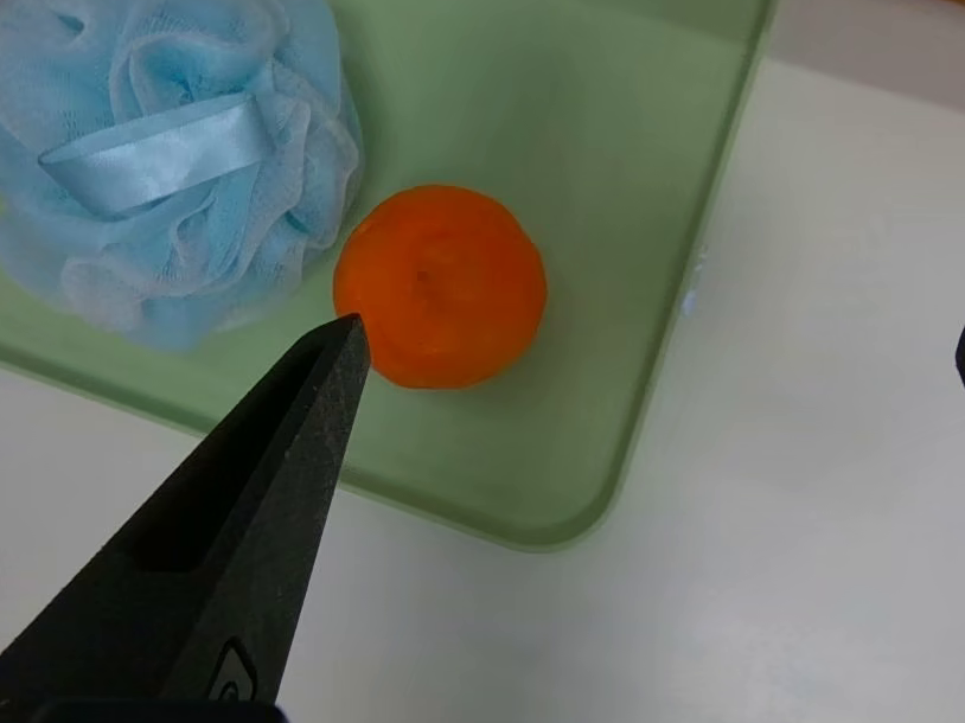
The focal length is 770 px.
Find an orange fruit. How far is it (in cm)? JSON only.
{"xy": [438, 269], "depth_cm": 24.8}
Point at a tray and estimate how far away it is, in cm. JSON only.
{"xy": [554, 56], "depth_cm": 32.3}
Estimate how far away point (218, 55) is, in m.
0.23
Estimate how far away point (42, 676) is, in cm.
6.1
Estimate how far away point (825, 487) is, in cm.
30.3
